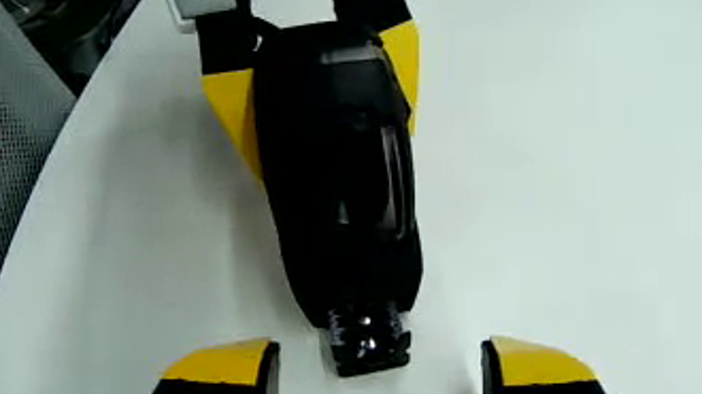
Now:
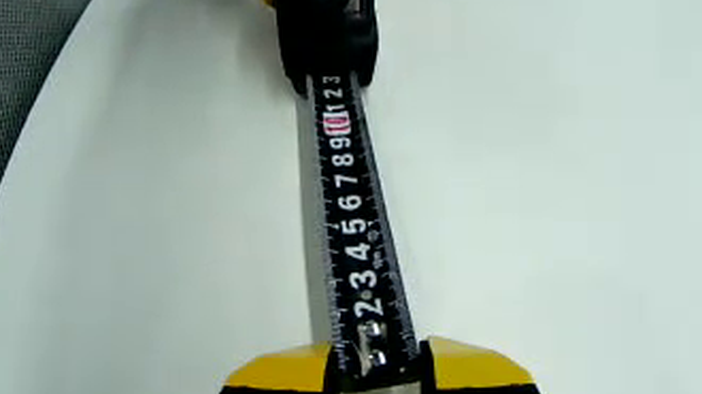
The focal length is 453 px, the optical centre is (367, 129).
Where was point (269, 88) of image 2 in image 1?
[273, 286]
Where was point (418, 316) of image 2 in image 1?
out of view
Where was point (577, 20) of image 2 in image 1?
[641, 143]
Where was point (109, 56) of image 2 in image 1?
[81, 215]
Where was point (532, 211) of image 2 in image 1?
out of view
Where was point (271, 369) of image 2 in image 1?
on the gripper
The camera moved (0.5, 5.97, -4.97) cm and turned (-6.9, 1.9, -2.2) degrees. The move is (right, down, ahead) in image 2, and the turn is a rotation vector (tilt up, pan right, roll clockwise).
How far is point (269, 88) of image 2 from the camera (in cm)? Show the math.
Same point in image 1: (273, 286)
Lens distortion: too large to triangulate
Depth by eye ≈ 22.1 cm
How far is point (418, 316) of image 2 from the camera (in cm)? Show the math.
Same point in image 1: out of view, so can't triangulate
Depth by eye ≈ 14.1 cm
